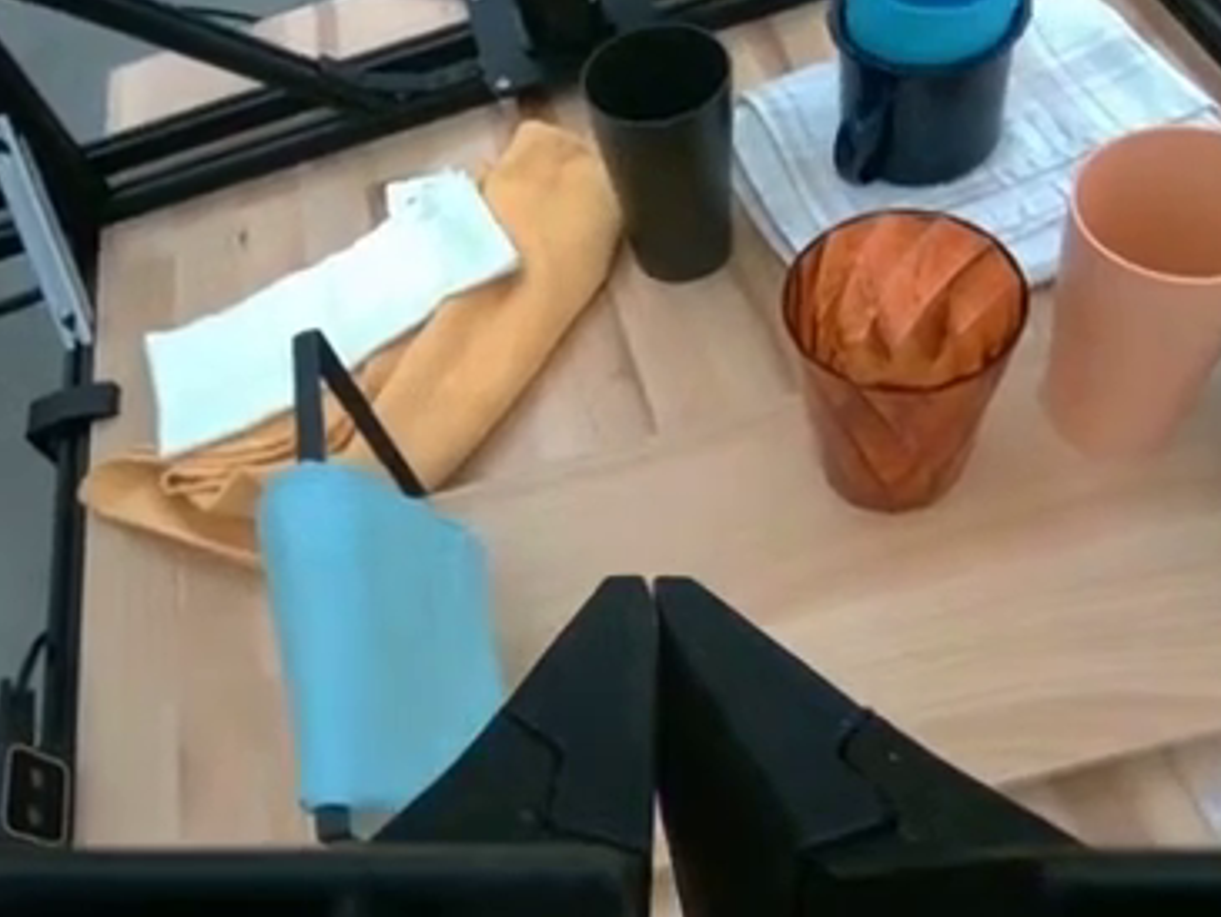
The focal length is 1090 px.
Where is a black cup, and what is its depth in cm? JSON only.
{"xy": [660, 68], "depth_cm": 57.9}
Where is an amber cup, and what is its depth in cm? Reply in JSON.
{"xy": [908, 292], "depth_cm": 45.0}
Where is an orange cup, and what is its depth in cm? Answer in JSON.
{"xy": [1189, 202], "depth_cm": 41.6}
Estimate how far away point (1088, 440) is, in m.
0.476
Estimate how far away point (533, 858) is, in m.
0.035
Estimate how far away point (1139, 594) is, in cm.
44.8
